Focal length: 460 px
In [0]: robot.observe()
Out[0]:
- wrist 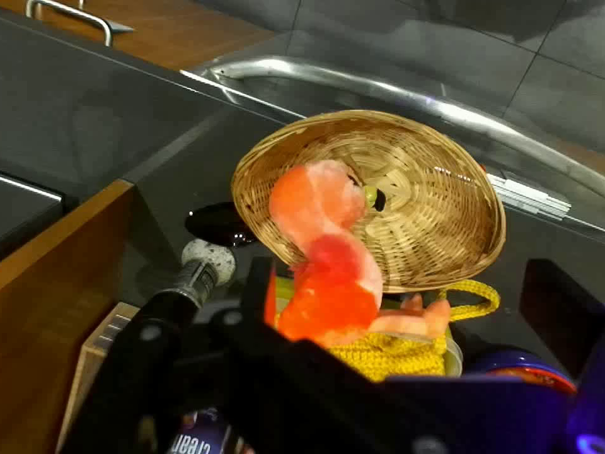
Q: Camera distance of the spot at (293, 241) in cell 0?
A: It's 412 mm away.
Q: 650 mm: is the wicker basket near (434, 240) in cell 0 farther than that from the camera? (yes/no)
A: no
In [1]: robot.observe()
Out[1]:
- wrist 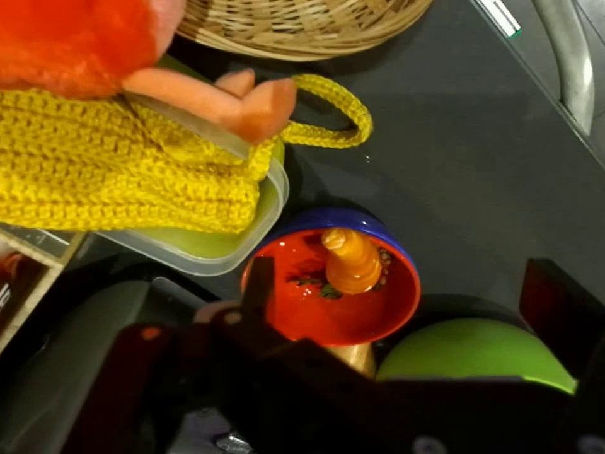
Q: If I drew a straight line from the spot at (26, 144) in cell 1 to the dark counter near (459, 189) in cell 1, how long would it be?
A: 287 mm
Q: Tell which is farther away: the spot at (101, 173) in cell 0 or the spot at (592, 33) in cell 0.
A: The spot at (592, 33) in cell 0, it's more distant.
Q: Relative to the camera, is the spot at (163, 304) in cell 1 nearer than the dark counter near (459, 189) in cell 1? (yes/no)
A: no
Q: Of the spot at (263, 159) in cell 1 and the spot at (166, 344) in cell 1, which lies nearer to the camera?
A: It's the spot at (166, 344) in cell 1.
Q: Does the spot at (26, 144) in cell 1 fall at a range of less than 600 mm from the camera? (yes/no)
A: yes
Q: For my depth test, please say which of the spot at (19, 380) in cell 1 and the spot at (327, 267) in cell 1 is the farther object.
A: The spot at (19, 380) in cell 1 is further away.
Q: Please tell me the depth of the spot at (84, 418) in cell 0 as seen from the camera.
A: I'd say 84 mm.
